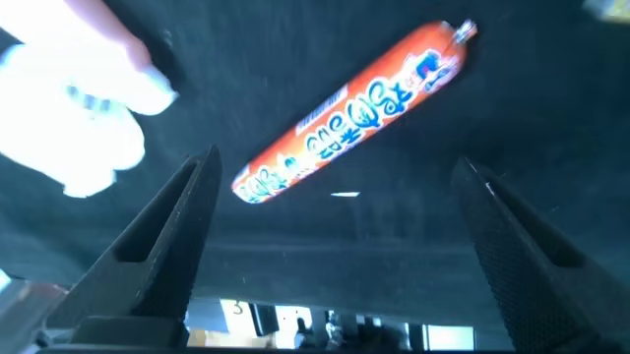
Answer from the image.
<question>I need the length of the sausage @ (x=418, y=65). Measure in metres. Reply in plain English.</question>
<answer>That's around 0.167 m.</answer>
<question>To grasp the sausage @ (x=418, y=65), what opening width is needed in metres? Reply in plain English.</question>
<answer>About 0.027 m across.</answer>
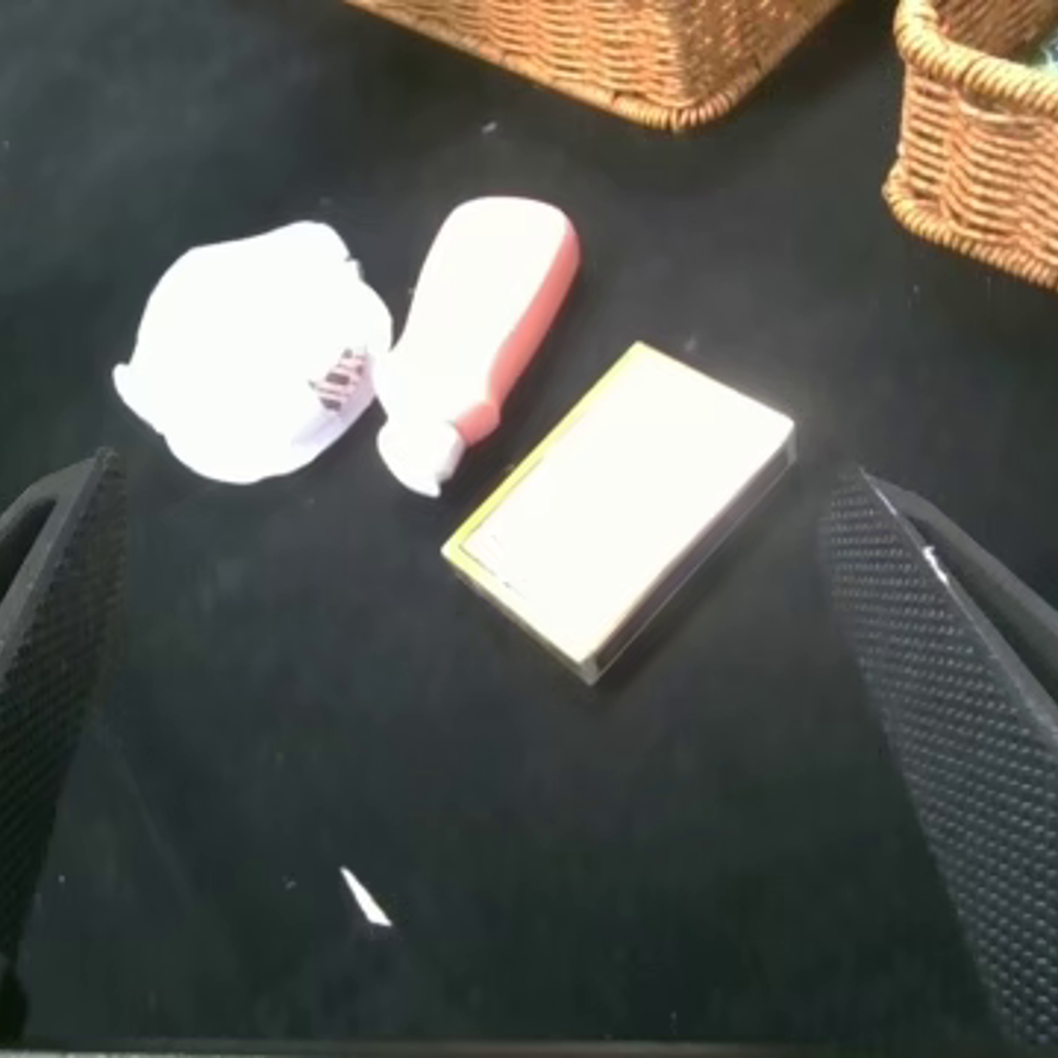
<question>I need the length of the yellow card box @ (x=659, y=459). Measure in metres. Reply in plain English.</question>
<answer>That's around 0.096 m.</answer>
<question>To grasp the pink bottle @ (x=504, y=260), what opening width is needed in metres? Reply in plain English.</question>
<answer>About 0.047 m across.</answer>
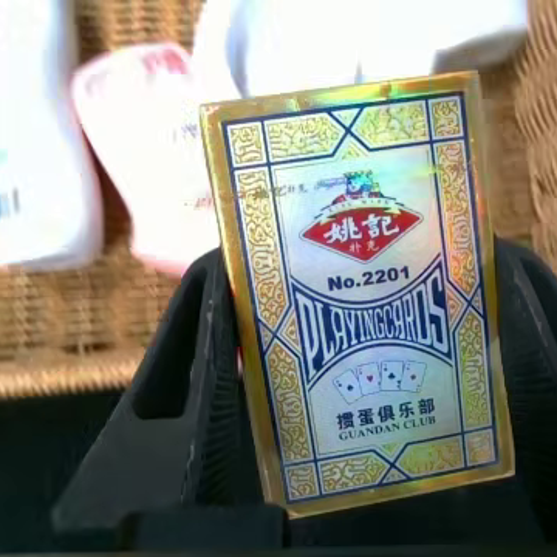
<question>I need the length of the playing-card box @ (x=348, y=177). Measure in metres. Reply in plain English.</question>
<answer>That's around 0.094 m.</answer>
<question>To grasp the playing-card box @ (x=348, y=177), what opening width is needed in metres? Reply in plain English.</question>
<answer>About 0.059 m across.</answer>
